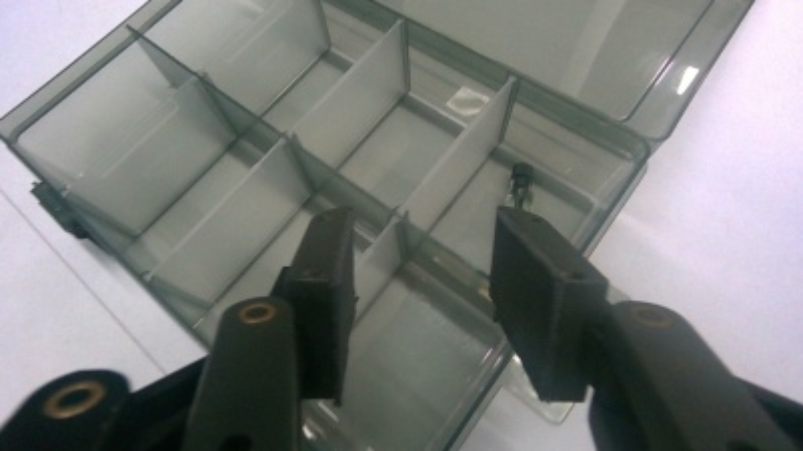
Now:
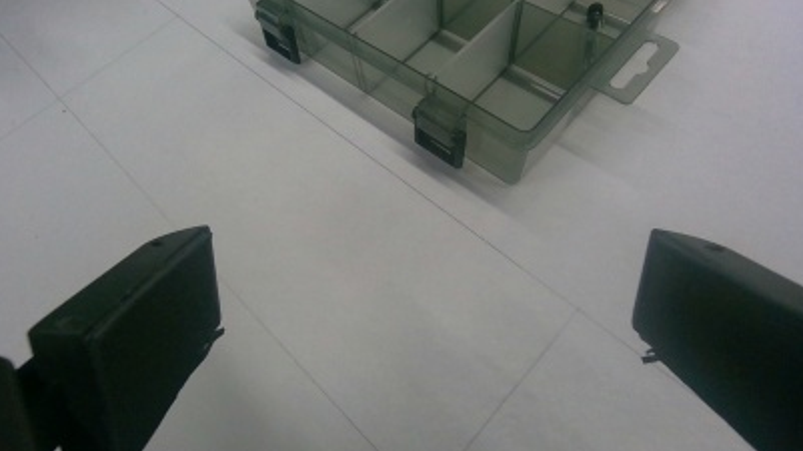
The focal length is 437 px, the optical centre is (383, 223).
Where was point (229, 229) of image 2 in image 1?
out of view
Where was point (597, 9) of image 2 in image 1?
[524, 172]
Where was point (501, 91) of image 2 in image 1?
[393, 303]
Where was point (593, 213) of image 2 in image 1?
out of view
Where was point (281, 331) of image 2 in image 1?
out of view
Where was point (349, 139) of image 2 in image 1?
hidden
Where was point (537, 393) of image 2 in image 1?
out of view
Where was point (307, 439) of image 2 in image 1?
out of view
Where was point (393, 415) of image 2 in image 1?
out of view
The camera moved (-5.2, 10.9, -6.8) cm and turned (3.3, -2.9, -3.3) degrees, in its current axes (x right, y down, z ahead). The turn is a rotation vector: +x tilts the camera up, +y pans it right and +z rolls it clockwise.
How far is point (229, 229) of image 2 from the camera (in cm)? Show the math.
In image 1: out of view, so can't triangulate
Depth: about 21.3 cm
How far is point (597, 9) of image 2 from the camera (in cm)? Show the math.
In image 1: (524, 172)
Lens distortion: small
With the camera's turn undone = (524, 172) rotated by (-3.3, 2.9, 3.3) degrees = (550, 206)
Disparity in y = 206 - 9 = 197 px
Pixels from centre = 206 - 223 = -17 px
Depth = (focal length * move down - pixels from centre * move ahead) / disparity = (437 * 10.9 - (-17) * (-6.8)) / 197 = (4763.3 - 115.6) / 197 = 4647.7 / 197 = 23.6 cm
